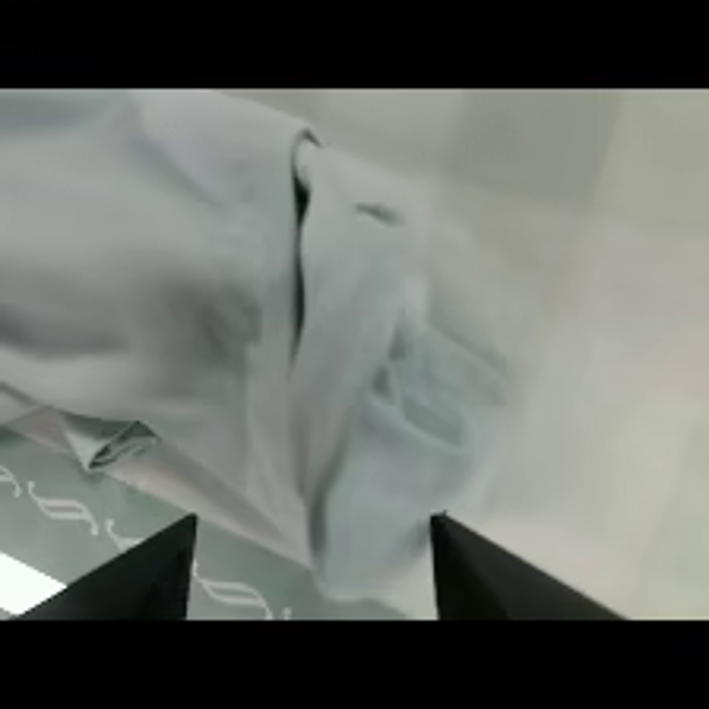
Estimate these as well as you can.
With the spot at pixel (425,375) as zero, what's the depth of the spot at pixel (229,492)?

3.3 cm

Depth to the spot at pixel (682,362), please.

19.0 cm

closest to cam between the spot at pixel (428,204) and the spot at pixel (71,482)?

the spot at pixel (428,204)

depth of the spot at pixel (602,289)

19.5 cm

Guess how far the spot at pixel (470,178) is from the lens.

20.4 cm

